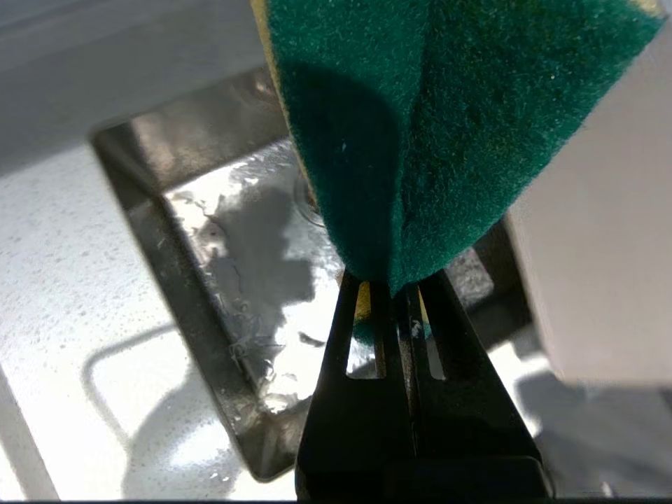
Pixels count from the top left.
Which is closer to where the photo was taken from, point (185, 113) or point (30, 469)?

point (30, 469)

How far is point (267, 303) from point (210, 59)? I need it in cm.

34.7

Distance of point (170, 202) from the lens? I need it in cm.

70.6

What is the Euclidean distance between point (185, 113) and point (24, 114)? I need it in cm.

15.5

What depth would a depth sensor at the camera report for point (267, 303)? I need it in cm.

69.8

How long would a straight line from point (170, 202) to point (30, 469) be? I need it in cm.

40.5

How far from the camera would you say point (24, 114) is? I need it in cm.

47.1

Depth reading at point (210, 59)? I need it in cm.

51.0

